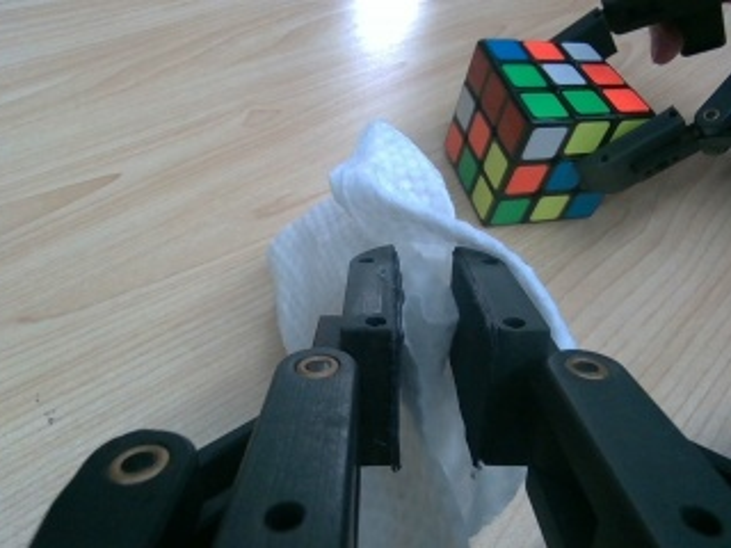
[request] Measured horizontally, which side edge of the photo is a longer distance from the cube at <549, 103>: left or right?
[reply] left
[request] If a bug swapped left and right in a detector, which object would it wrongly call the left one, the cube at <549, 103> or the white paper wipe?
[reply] the cube
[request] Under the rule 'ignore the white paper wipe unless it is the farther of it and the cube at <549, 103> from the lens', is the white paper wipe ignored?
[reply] yes
